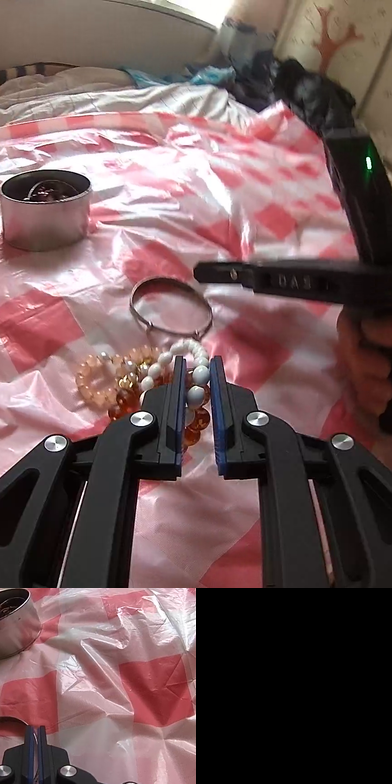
Question: How far away does the spot at (140, 750) sit from the point where this was shot? Reply in plain English.
Answer: 12.6 cm, roughly.

Question: Of the two, the spot at (75, 779) and the spot at (84, 687), which one is farther back? Reply in plain English.
Answer: The farther one is the spot at (84, 687).

Question: Tell me which of the spot at (77, 726) and the spot at (174, 625) sits nearer to the lens. Reply in plain English.
Answer: Looks like the spot at (77, 726).

Question: I'd like the distance from the camera to the spot at (149, 698). Reply in plain English.
Answer: Somewhere near 15.0 cm.

